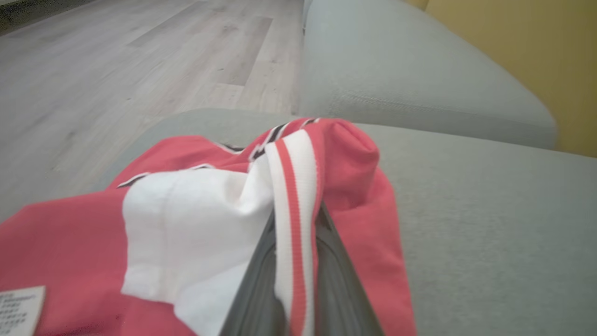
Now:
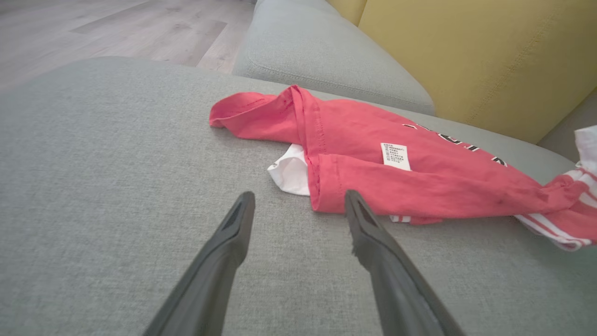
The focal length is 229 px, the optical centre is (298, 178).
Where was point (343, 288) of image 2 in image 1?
out of view
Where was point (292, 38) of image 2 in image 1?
[377, 49]
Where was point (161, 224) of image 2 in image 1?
out of view
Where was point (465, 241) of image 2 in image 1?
out of view
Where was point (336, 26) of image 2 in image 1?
[414, 21]
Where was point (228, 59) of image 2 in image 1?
[280, 61]
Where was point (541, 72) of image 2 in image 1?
out of view
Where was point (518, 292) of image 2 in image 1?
out of view
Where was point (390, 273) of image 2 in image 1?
on the gripper
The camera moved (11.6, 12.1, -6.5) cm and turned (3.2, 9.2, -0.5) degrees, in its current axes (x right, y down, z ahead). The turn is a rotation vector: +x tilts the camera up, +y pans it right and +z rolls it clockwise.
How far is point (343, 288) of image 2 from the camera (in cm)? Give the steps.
Same point in image 1: out of view, so can't triangulate
Depth by eye ~ 14.8 cm
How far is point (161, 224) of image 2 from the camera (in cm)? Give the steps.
Same point in image 1: out of view, so can't triangulate
Depth by eye ~ 14.9 cm
